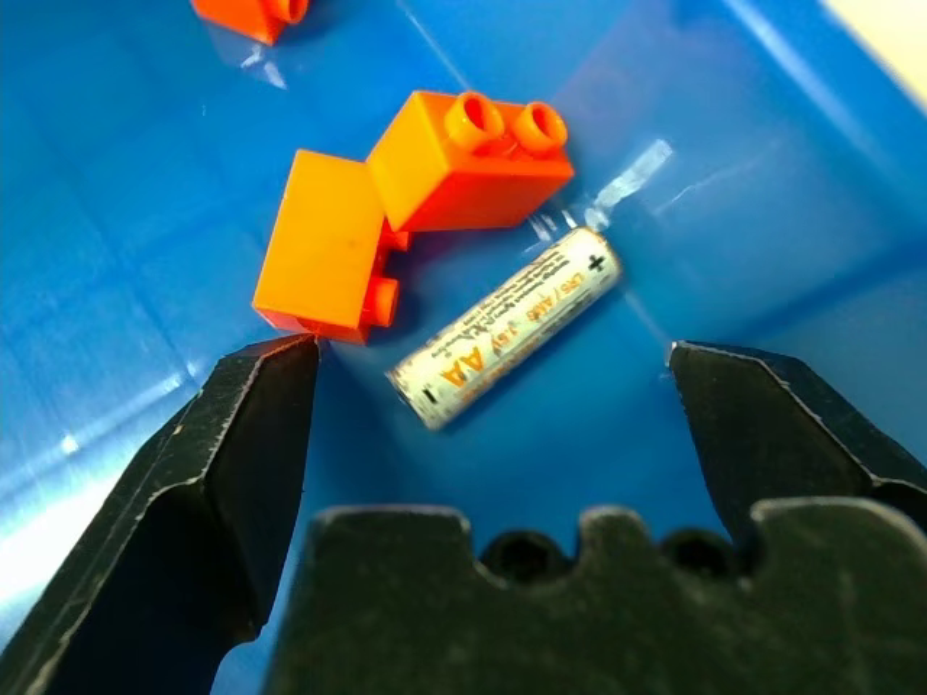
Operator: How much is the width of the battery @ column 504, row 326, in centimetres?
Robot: 1.3 cm
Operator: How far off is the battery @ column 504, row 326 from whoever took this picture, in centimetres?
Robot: 10.1 cm
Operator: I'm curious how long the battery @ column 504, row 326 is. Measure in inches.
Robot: 1.8 in
